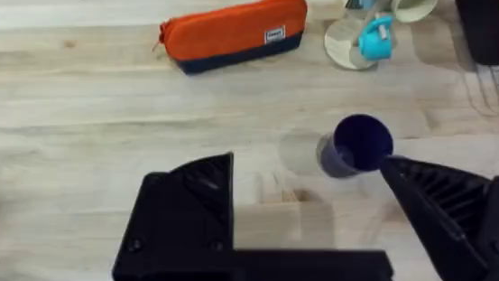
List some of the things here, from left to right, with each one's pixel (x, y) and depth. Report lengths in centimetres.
dark blue cup: [358, 144]; 47.7 cm
blue mug: [371, 45]; 48.8 cm

